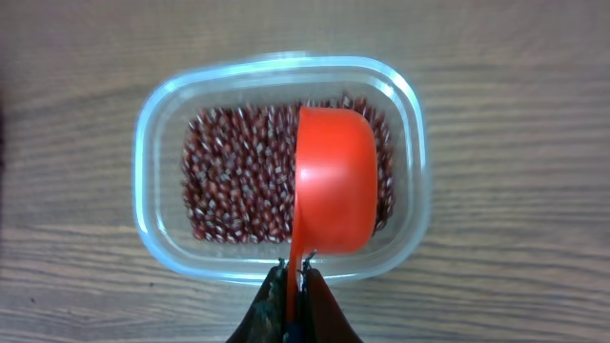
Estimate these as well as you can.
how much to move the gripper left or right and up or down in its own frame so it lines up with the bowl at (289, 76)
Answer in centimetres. 0.8 centimetres left; 4.7 centimetres up
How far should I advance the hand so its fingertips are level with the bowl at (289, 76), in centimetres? 10.4 centimetres
